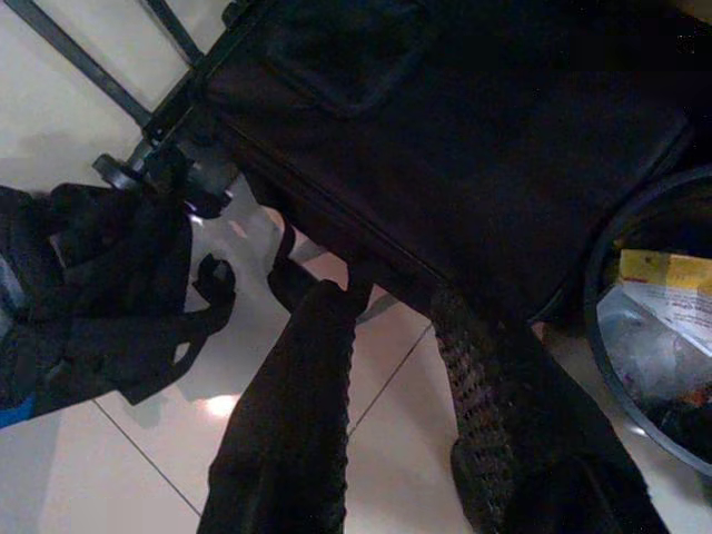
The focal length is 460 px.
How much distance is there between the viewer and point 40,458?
65.7 cm

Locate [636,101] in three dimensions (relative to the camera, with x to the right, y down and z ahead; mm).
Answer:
(236, -140, 384)

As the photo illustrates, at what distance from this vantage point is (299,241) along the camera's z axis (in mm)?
667

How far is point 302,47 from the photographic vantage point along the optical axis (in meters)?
0.46

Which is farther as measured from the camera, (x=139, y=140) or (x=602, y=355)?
(x=139, y=140)

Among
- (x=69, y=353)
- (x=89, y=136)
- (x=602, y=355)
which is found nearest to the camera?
(x=602, y=355)

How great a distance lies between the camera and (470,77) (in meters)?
0.41

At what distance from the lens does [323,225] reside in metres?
0.47

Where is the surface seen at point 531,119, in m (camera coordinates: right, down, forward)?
(0.149, -0.127, 0.393)

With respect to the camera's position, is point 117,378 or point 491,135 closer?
point 491,135

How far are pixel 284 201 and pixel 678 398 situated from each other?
438mm

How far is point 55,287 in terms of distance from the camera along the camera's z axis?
44.9 cm

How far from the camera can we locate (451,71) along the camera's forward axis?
414 mm

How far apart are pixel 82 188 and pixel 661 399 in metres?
0.66

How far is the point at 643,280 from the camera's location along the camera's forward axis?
469 mm

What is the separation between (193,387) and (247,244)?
224 millimetres

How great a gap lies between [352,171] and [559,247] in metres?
0.19

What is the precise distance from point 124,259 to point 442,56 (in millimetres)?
411

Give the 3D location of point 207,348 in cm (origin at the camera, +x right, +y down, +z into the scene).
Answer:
(-22.7, 12.5, 66.1)

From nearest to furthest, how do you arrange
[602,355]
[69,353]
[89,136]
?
1. [602,355]
2. [69,353]
3. [89,136]

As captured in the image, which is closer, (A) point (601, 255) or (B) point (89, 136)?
(A) point (601, 255)

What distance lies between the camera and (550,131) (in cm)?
38.9

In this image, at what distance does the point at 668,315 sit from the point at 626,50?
258 mm
